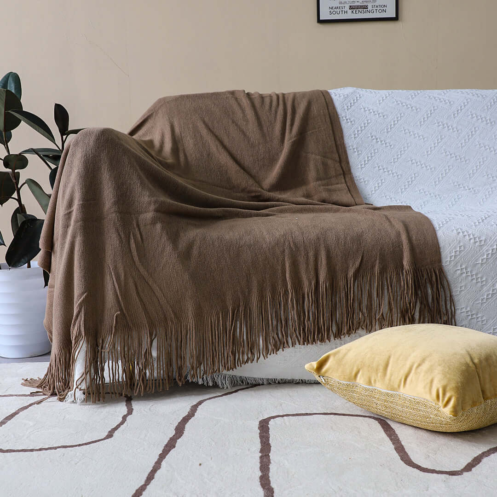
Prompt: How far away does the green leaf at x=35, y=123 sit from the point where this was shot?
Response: 2.35 m

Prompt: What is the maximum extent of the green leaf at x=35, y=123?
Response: 0.25 m

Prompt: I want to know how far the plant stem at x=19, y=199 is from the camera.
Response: 2.49 m

